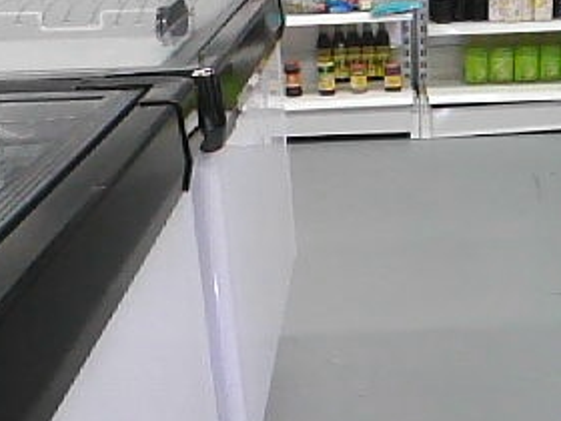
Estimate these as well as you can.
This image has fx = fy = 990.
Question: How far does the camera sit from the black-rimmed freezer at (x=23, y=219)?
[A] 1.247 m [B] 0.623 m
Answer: B

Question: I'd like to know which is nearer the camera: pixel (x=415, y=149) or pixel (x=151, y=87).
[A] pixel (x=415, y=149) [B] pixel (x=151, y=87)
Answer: B

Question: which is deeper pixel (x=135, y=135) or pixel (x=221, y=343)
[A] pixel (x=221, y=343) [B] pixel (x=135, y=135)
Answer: A

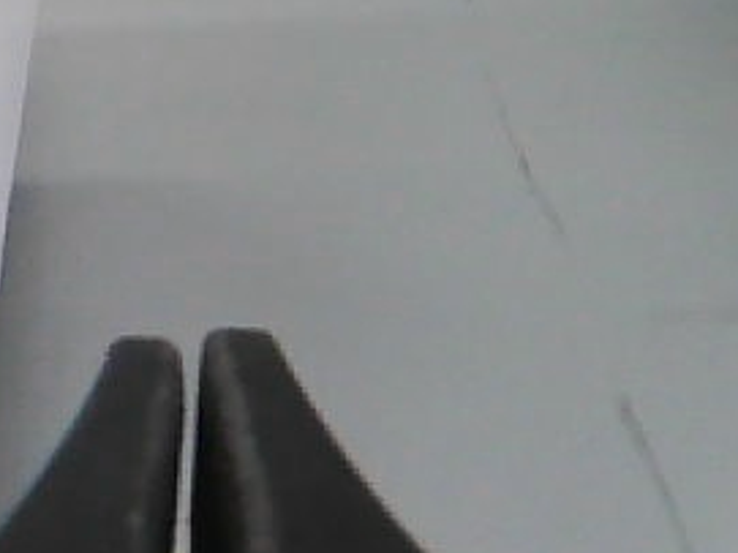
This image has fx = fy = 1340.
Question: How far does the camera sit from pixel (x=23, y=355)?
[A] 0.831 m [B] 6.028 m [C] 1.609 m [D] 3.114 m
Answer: C

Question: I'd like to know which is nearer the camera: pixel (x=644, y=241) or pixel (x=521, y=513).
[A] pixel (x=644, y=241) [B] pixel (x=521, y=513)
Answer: B

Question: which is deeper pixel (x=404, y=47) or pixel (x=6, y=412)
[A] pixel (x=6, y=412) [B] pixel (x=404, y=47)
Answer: B

